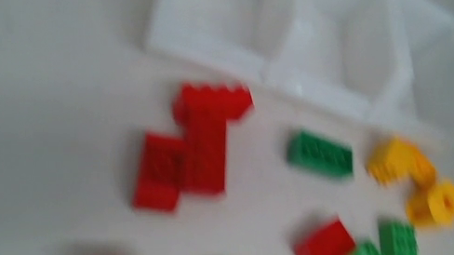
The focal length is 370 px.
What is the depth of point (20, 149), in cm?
25.2
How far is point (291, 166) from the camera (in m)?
0.352
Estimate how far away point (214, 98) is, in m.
0.307
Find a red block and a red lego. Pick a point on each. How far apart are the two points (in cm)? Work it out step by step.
Red block: at (324, 249), depth ≈ 31.2 cm
Red lego: at (162, 154), depth ≈ 27.8 cm
Gap across the image ≈ 15.2 cm
Depth gap = 31.2 - 27.8 = 3.4 cm
Total distance = sqrt(gap across the image^2 + depth gap^2) = sqrt(15.2^2 + 3.4^2) = 15.6 cm
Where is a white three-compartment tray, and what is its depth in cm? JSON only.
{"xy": [280, 10], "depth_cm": 35.4}
